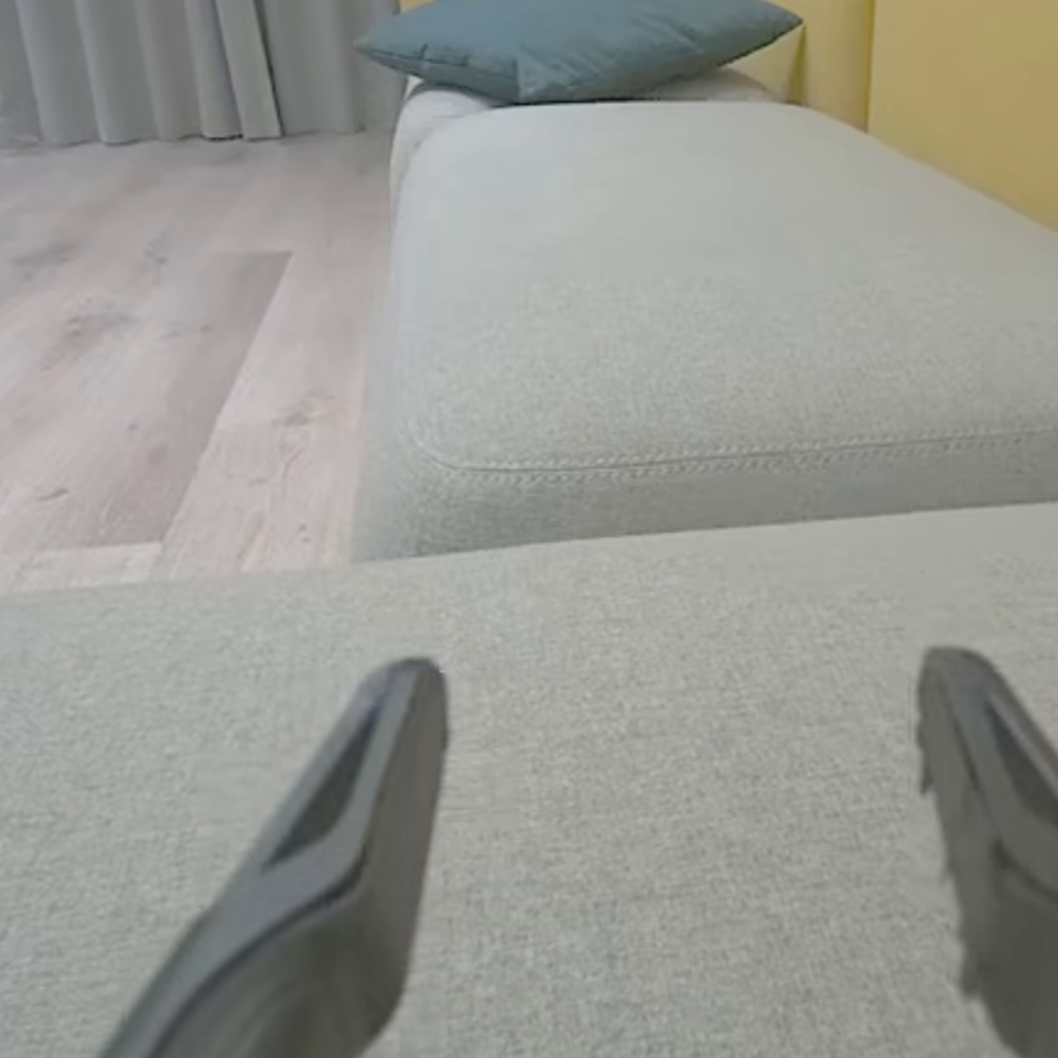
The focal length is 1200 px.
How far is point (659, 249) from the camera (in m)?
0.845
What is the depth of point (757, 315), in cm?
72.1
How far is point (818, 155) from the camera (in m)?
1.193
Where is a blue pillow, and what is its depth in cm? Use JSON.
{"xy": [583, 35], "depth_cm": 158.5}
